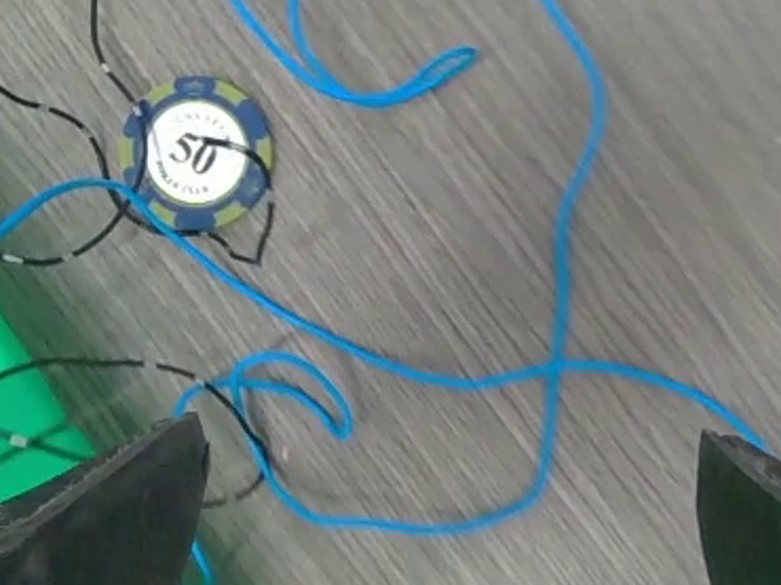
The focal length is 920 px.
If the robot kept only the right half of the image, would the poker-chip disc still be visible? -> no
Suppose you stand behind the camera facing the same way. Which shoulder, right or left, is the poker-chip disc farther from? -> right
